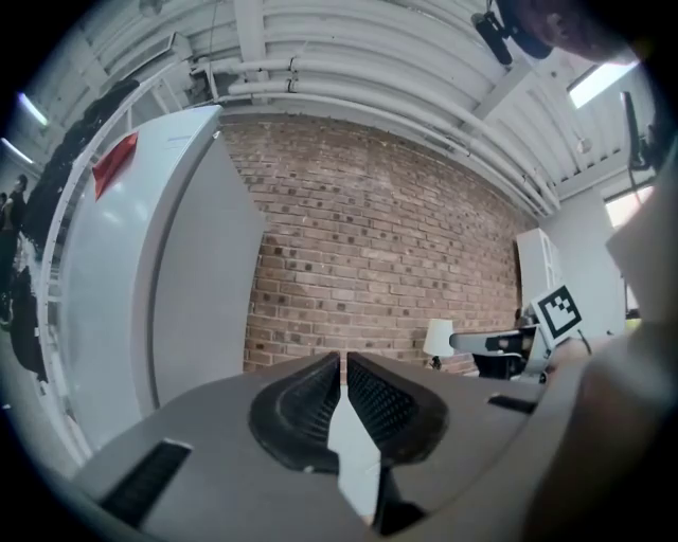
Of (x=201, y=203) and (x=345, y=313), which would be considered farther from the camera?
(x=345, y=313)

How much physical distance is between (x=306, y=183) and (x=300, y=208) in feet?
0.56

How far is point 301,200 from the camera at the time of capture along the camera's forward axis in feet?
2.73

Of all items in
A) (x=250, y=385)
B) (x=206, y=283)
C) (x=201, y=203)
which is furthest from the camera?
(x=206, y=283)

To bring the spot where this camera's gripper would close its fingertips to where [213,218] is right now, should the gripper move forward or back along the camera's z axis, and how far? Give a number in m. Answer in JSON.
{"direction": "forward", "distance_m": 0.213}

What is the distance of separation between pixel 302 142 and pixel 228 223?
909 mm

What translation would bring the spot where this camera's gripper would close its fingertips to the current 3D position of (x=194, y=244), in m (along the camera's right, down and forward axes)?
(-0.329, -0.113, 0.163)

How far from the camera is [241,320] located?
0.56m

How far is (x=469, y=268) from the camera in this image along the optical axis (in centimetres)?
96.0

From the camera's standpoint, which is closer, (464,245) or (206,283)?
(206,283)

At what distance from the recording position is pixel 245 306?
603 millimetres

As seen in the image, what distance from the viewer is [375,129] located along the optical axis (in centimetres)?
103.8

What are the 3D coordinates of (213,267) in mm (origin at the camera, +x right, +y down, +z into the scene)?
(-342, -10, 359)

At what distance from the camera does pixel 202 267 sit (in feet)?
1.03

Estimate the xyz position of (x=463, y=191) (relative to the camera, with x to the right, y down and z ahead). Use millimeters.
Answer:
(1054, -694, 1089)

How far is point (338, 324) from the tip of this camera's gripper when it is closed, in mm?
686

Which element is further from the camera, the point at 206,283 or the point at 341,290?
the point at 341,290

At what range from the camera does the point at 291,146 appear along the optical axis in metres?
0.89

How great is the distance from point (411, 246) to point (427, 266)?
0.519 ft

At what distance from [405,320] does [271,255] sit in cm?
78.7

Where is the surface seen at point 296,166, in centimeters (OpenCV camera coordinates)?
(-28.0, -65.0, 86.4)

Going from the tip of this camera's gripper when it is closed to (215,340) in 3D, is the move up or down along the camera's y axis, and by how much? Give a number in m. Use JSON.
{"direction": "down", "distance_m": 0.155}

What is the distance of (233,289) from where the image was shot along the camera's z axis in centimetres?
48.9

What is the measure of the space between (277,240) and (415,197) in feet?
3.04

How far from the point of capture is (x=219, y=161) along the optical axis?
283 mm

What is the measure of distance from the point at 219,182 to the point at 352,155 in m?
0.94

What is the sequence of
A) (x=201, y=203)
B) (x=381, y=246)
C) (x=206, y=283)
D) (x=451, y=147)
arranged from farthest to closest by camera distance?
(x=451, y=147), (x=381, y=246), (x=206, y=283), (x=201, y=203)
